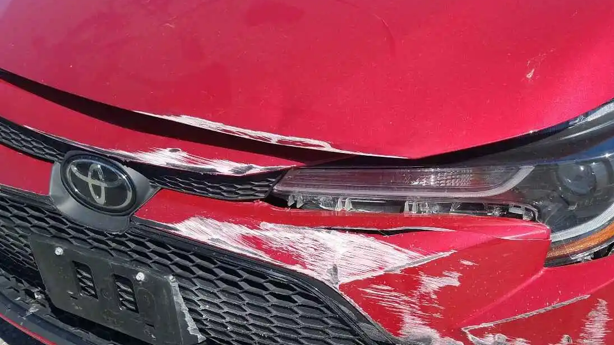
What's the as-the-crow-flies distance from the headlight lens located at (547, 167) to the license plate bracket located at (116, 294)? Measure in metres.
0.67
